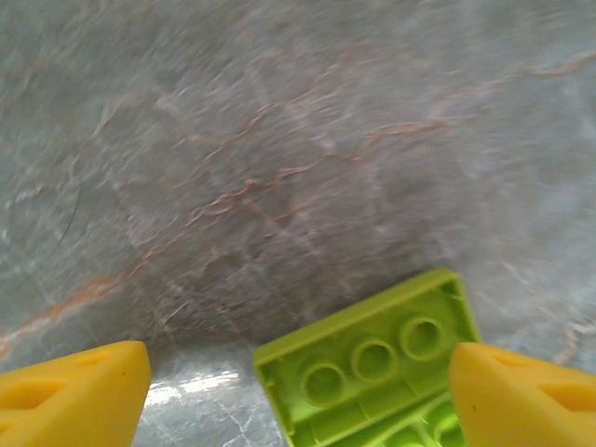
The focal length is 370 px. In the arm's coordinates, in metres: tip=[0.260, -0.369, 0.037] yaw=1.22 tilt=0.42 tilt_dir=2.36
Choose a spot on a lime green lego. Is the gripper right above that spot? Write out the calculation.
Lime green lego: pixel (369, 358)
Spot straight below the gripper: (291, 344)
Offset right in the image ≈ 0.024 m
Offset up in the image ≈ -0.006 m
Image right, in the arm's axes = (cos(yaw), sin(yaw)) = (cos(1.22), sin(1.22)) = (0.344, 0.939)
Image up, in the arm's axes = (-sin(yaw), cos(yaw)) = (-0.939, 0.344)
Move = offset right × image right + offset up × image up = 0.024 × (0.344, 0.939) + (-0.006) × (-0.939, 0.344) = (0.014, 0.020) m
Target = tip + move = (0.260, -0.369) + (0.014, 0.020) = (0.274, -0.349) m
Length of the move = √(0.014² + 0.020²) = 0.024 m
Lined up (within 0.02 m)? 0.024 ≥ 0.02, so no
